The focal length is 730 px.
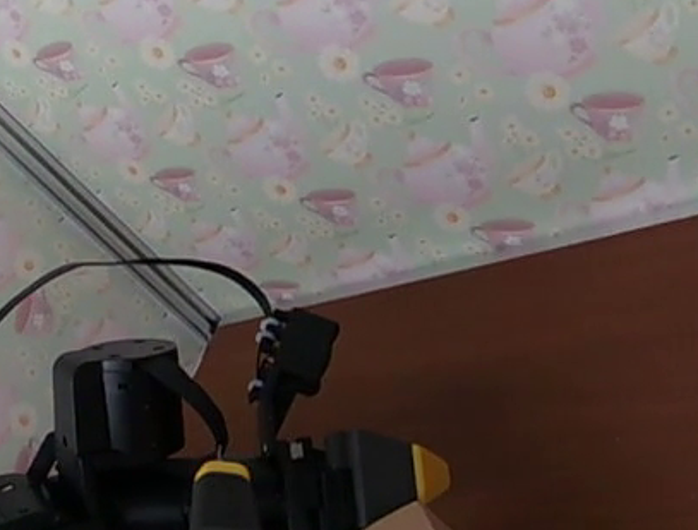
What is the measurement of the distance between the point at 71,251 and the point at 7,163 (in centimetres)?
14.2

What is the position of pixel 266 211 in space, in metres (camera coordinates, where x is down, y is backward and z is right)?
(-0.060, -0.825, -0.094)

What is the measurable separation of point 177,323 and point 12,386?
26.6 cm

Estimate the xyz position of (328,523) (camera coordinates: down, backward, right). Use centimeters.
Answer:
(13.6, -36.6, -0.8)

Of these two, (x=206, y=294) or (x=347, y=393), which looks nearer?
(x=347, y=393)

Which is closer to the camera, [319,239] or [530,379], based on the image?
[530,379]

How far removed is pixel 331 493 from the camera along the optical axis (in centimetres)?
37.2

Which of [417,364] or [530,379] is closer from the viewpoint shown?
[530,379]

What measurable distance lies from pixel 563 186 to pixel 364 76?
8.36 inches

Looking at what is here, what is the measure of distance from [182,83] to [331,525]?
1.654 feet

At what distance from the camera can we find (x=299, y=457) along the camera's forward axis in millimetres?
392

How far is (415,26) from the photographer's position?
590 millimetres

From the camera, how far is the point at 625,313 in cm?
56.2

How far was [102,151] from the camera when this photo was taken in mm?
834

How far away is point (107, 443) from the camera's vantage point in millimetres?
364

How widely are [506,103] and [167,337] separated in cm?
58.0

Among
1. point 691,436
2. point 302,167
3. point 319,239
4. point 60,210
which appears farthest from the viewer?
point 60,210

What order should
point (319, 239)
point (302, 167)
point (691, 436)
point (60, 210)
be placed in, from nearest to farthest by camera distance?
point (691, 436) → point (302, 167) → point (319, 239) → point (60, 210)

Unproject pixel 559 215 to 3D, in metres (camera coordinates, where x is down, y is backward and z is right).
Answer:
(-0.049, -0.690, 0.210)

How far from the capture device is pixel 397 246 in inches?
31.46

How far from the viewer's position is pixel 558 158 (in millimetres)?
642

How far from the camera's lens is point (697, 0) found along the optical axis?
1.576 feet

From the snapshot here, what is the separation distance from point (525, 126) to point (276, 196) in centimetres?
30.0
